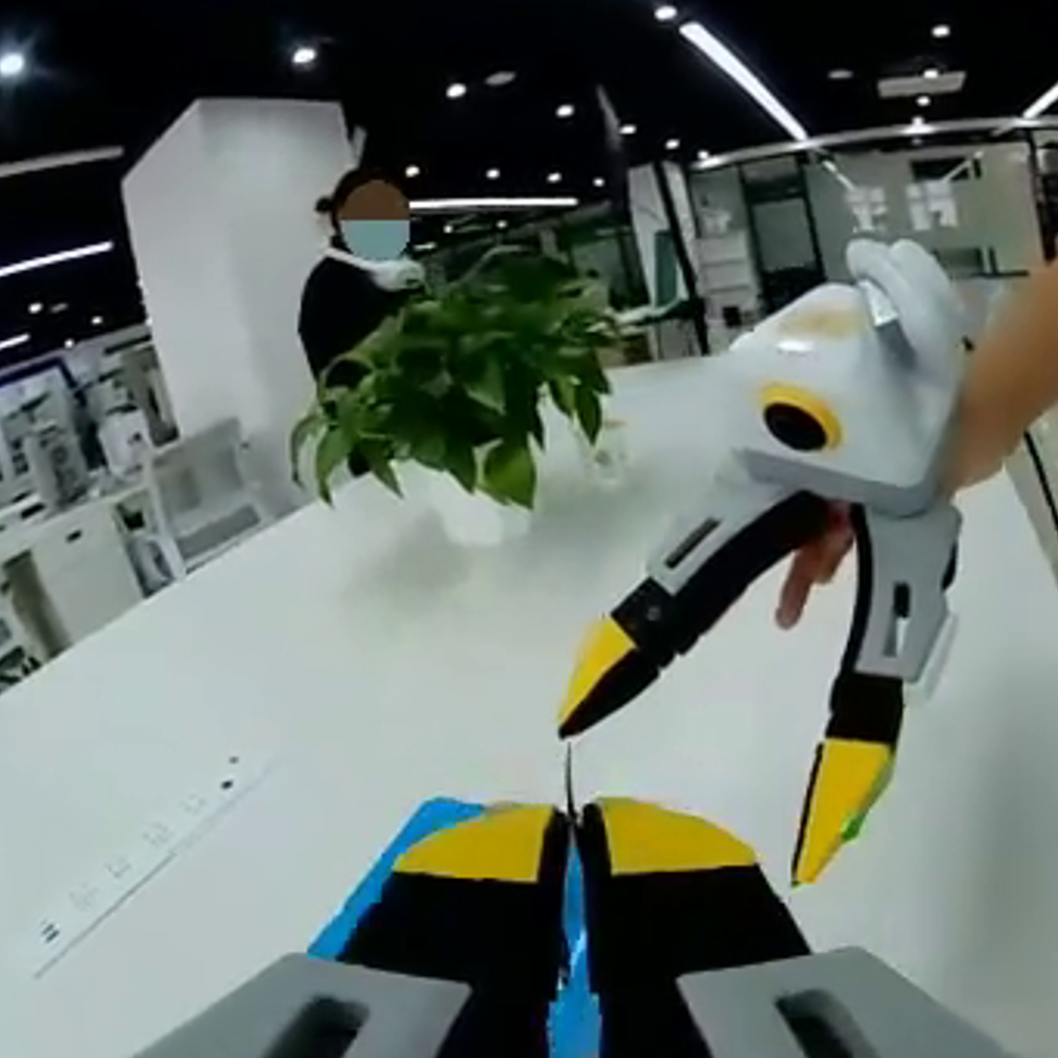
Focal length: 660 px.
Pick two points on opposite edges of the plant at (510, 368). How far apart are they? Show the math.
Physical size: about 32.3 cm
Endpoints: (379, 479), (593, 299)
Size in the image = sqrt((593 - 379)^2 + (479 - 299)^2) = 280 px
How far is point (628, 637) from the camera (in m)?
0.24
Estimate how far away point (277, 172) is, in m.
2.90
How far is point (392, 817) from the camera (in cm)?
37.9
